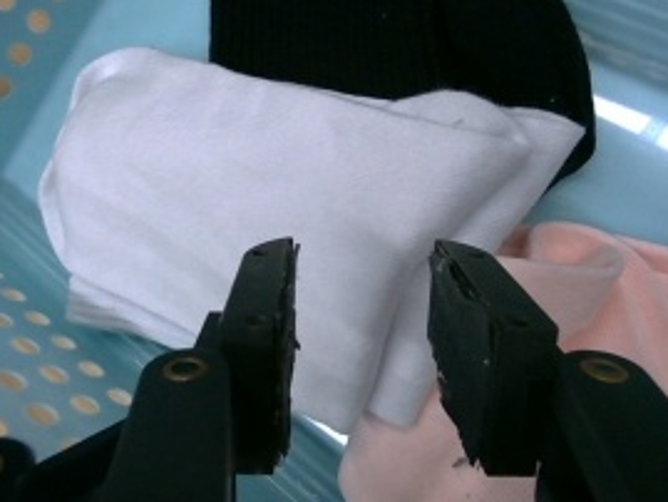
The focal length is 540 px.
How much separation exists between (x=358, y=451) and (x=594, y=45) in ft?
0.45

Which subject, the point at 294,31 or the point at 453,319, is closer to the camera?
the point at 453,319

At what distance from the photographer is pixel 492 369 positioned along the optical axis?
7.2 cm

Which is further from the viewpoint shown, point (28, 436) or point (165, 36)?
point (165, 36)

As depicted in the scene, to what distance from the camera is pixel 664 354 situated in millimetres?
129

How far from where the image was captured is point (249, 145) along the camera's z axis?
150mm

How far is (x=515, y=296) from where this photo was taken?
79mm

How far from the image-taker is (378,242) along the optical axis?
138 millimetres

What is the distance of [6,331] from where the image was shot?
0.549 feet

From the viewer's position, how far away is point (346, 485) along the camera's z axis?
0.15 meters

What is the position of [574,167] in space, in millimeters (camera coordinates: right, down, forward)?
(67, -23, 152)

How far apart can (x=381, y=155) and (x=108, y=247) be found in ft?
0.30

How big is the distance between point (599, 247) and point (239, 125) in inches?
3.99

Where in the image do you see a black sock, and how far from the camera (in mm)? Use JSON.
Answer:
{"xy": [388, 16], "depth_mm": 160}

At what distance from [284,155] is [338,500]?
4.18 inches

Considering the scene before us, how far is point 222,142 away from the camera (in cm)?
15.4

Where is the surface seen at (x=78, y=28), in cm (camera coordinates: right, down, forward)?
(-10.6, -9.2, 21.8)

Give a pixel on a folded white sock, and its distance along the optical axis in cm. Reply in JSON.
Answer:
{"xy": [289, 200], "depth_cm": 14.8}

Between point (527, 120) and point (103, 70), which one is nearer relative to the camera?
point (527, 120)
